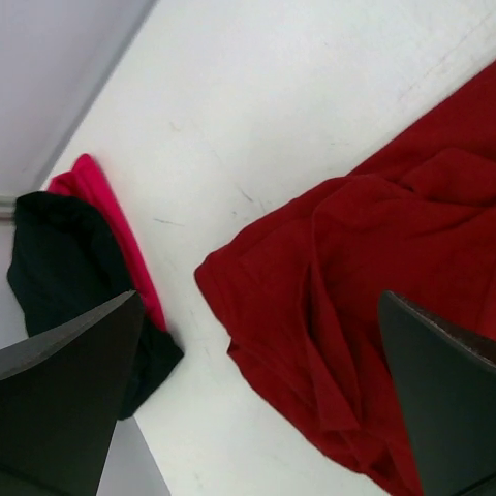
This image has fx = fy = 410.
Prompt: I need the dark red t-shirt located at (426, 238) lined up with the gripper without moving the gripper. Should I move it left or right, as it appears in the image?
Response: left

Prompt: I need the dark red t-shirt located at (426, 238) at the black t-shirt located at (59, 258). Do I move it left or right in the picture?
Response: left

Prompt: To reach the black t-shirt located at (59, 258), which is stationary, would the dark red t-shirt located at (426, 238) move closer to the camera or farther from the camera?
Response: farther

